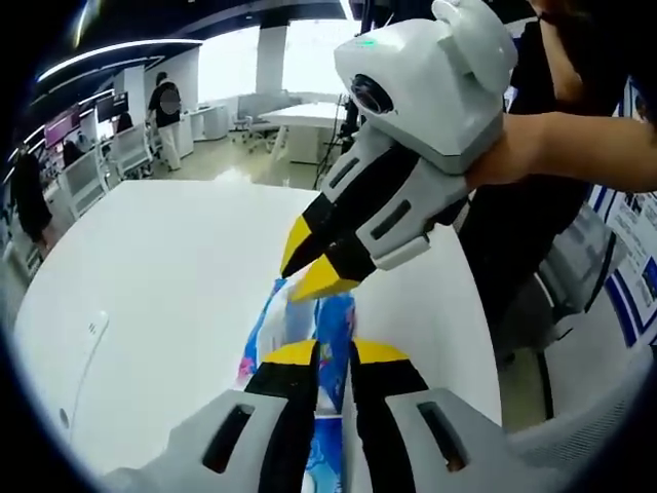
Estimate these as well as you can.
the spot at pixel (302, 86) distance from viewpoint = 3.47 metres
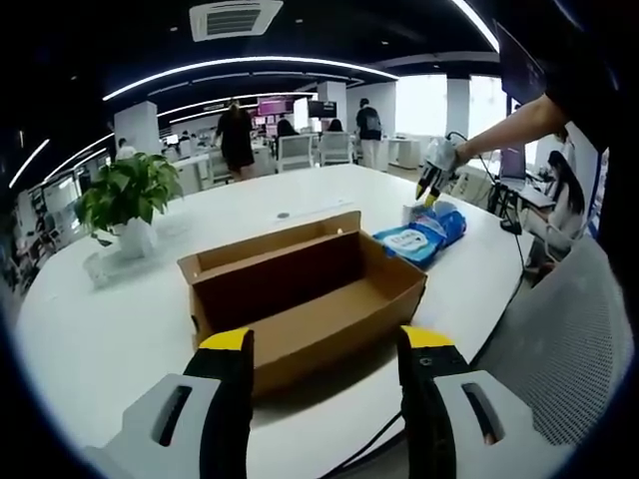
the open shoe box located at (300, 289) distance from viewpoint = 0.34 metres
